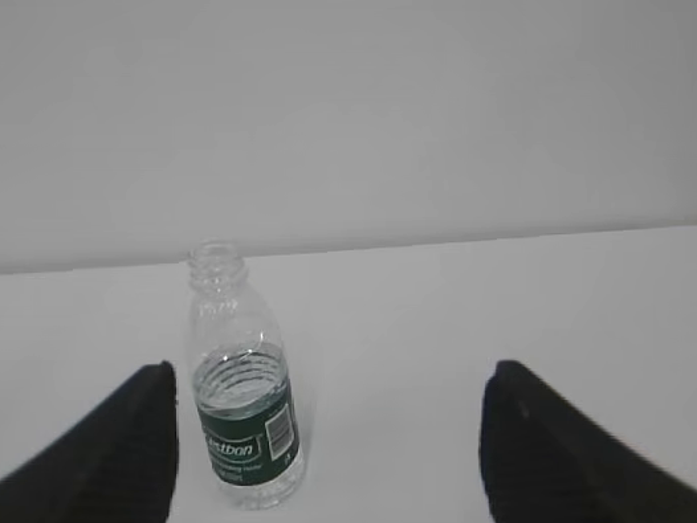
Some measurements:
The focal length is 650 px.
From where the picture was taken, the bottle at (243, 381) is about 372 millimetres away.
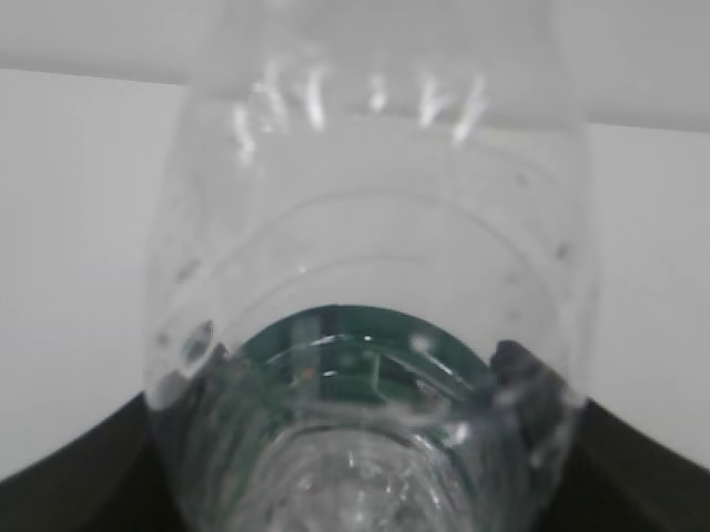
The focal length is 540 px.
From where the picture was taken, pixel (109, 302) is about 229 millimetres away.
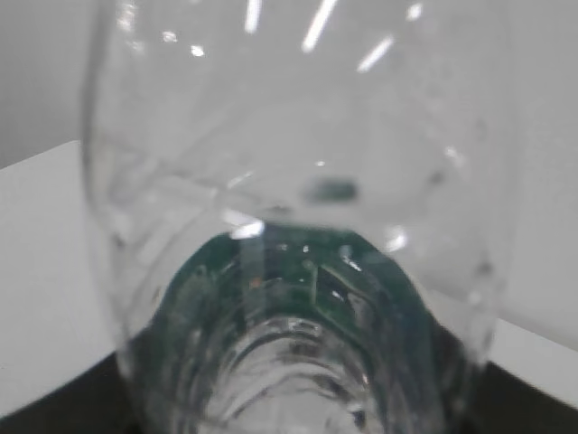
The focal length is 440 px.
From where the picture was taken, pixel (522, 75) is about 377 millimetres away.
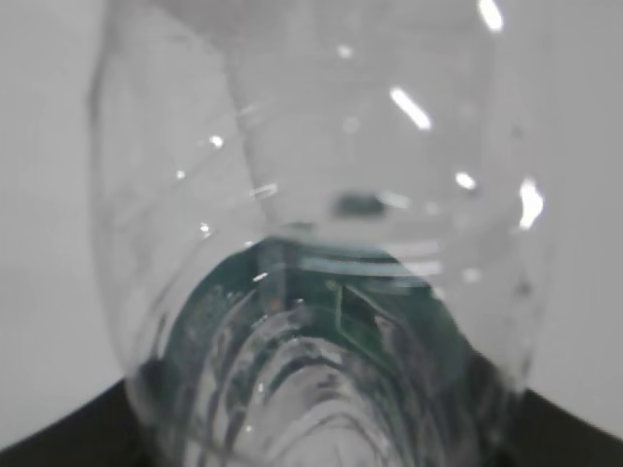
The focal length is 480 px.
From where the picture was taken, pixel (583, 306) is about 317 millimetres away.
